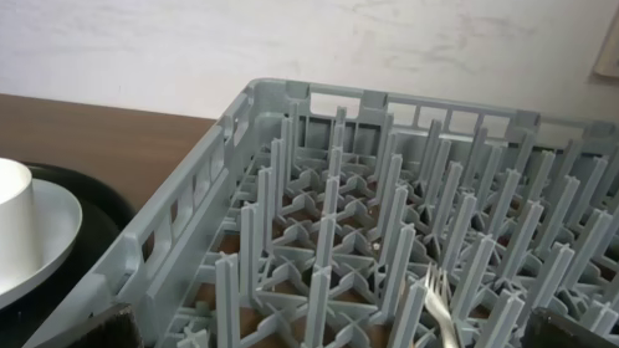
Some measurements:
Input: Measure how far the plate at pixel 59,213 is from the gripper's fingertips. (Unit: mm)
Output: 361 mm.
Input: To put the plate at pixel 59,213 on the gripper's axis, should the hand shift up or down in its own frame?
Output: Down.
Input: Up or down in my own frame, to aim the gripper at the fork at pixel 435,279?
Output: Down.
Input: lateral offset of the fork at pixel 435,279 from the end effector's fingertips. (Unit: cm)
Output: 8.6 cm right.
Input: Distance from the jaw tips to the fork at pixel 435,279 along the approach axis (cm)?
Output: 20.0 cm.
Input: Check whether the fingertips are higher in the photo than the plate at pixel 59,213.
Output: No.
